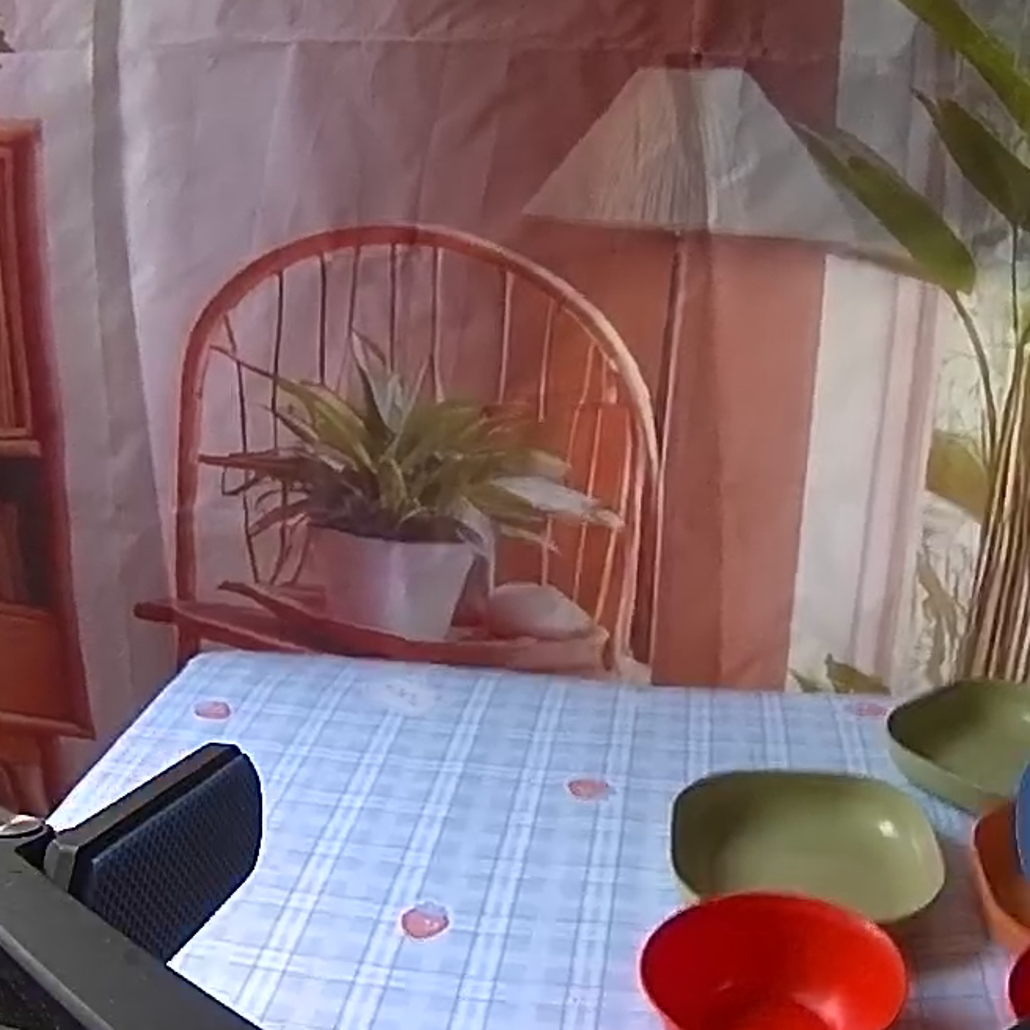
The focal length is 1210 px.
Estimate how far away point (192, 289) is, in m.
0.878
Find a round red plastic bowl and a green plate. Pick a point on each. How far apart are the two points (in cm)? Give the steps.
Round red plastic bowl: at (765, 986), depth ≈ 51.3 cm
Green plate: at (843, 839), depth ≈ 64.0 cm
Gap across the image ≈ 6.4 cm
Depth gap = 64.0 - 51.3 = 12.7 cm
Distance = √(gap across the image² + depth gap²) = √(6.4² + 12.7²) = 14.2 cm
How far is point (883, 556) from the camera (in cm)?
87.3
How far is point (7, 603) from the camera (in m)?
1.008
